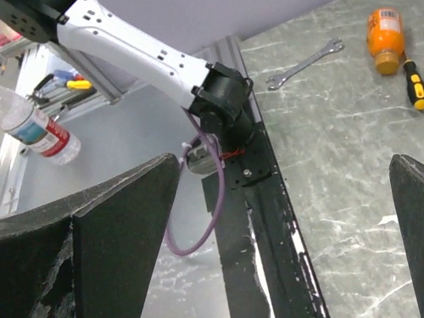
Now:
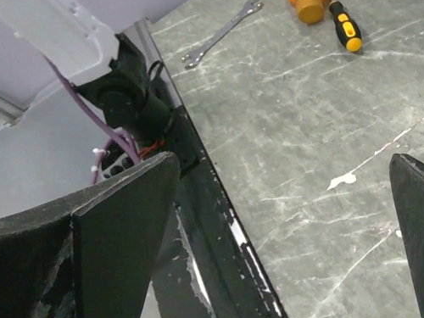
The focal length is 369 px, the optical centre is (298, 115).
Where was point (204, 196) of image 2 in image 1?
[273, 205]
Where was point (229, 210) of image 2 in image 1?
[292, 222]
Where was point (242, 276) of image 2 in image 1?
[297, 279]
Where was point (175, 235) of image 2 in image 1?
[244, 232]
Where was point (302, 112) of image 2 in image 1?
[366, 152]
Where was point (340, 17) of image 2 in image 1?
[413, 77]
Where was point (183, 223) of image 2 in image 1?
[253, 223]
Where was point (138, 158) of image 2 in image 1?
[219, 159]
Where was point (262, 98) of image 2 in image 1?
[332, 132]
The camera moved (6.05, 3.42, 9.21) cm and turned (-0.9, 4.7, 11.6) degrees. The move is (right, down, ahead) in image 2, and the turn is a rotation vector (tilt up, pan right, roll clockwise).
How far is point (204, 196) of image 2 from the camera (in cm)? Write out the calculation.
Match in image 1: (273, 205)
Lens distortion: small
Corrected for the turn = (273, 205) rotated by (0.9, -4.7, -11.6) degrees = (261, 206)
Disparity in x = 261 − 204 = 57 px
Pixels from centre = 261 − 298 = -37 px
Depth = (focal length × move right − pixels from centre × move ahead) ÷ disparity = (369 × 6.05 − (-37) × 9.21) ÷ 57 = (2232.45 − (-340.77)) ÷ 57 = 2573.22 ÷ 57 = 45.1 cm
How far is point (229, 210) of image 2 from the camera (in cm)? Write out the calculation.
Match in image 1: (292, 222)
Lens distortion: small
Corrected for the turn = (292, 222) rotated by (0.9, -4.7, -11.6) degrees = (283, 218)
Disparity in x = 283 − 229 = 54 px
Pixels from centre = 283 − 298 = -15 px
Depth = (focal length × move right − pixels from centre × move ahead) ÷ disparity = (369 × 6.05 − (-15) × 9.21) ÷ 54 = (2232.45 − (-138.15)) ÷ 54 = 2370.6 ÷ 54 = 43.9 cm
